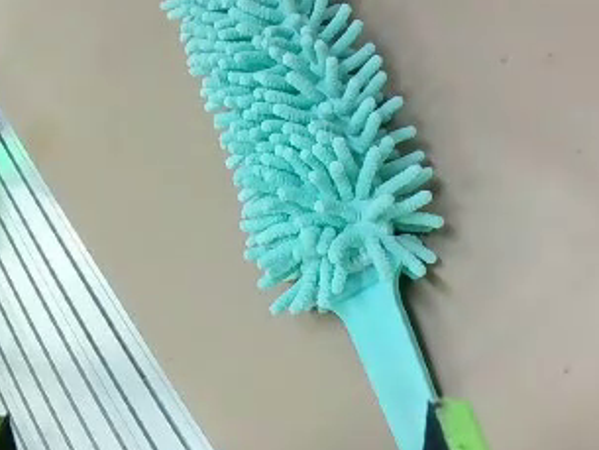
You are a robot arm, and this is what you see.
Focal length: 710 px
(1) distance the duster located at <305, 136> and the point at <444, 374>
A rough figure will do. Say it as you would aloud.
Solution: Six inches
(2) Camera distance of the point at <101, 242>? A rough figure will do. Say it as you would aloud.
Solution: Twenty inches
(3) how far between the point at <596, 201> and the point at <30, 16>
A rough figure will do. Say it as you would aloud.
Solution: Twenty-one inches
(4) Distance to the point at <30, 16> exceeds distance to the point at <568, 162> by how much? A rough figure will do. Say it as you would aloud.
Solution: Eleven inches
(5) Report the depth value at the duster located at <305, 136>. A rough figure will do. Say it as you would aloud.
Solution: Fifteen inches
(6) Guess how far the point at <213, 340> is from the lens. A rough figure will do. Say it as you would aloud.
Solution: Seventeen inches
